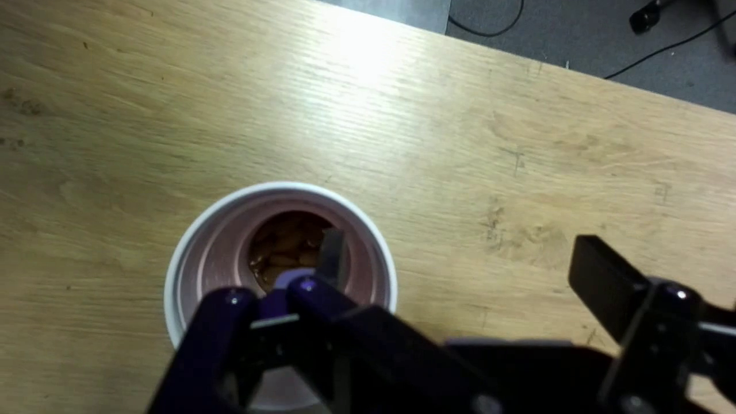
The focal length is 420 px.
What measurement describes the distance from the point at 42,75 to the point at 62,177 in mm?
67

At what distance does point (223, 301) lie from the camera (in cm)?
10.7

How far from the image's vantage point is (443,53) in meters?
0.31

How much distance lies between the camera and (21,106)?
27.1 cm

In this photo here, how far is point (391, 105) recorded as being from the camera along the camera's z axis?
303mm

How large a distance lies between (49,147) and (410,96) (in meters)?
0.24

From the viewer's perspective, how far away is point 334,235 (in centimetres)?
14.9

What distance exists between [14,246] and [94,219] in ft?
0.16

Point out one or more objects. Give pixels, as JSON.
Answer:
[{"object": "cup", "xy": [221, 258]}]

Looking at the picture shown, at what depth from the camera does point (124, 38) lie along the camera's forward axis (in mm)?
280

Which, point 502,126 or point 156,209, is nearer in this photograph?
point 156,209

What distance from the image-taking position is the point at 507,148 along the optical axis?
31.5cm

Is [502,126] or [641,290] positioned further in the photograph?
[502,126]

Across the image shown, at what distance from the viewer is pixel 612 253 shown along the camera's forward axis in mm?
139

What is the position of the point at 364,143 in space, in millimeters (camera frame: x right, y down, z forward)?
(-5, -45, 300)

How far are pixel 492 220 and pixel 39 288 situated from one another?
1.011ft

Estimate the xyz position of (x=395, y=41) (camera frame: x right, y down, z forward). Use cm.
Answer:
(1.8, -11.9, 30.4)

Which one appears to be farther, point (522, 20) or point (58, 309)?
point (522, 20)
